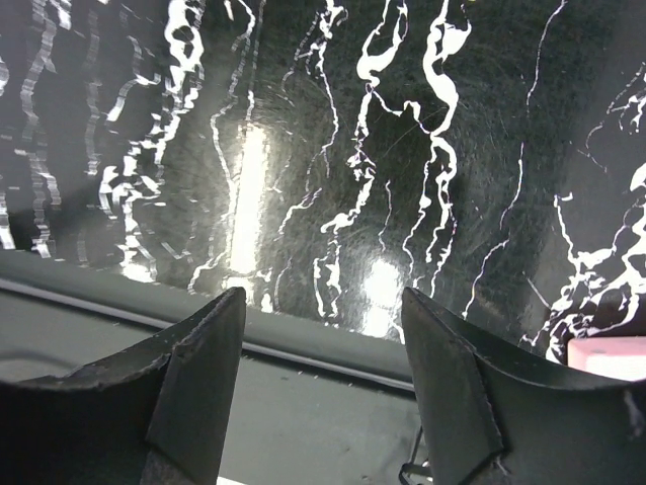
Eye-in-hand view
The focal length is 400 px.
The depth of the spot at pixel column 279, row 308 is 11.7 inches.
The spot at pixel column 151, row 201 sits 11.7 inches from the camera.
Taking depth into account, the spot at pixel column 279, row 308 and the spot at pixel column 526, row 252 are 6.9 inches apart.
The real-world distance between the spot at pixel column 111, row 17 and the spot at pixel column 370, row 41 is approximately 7.0 inches.
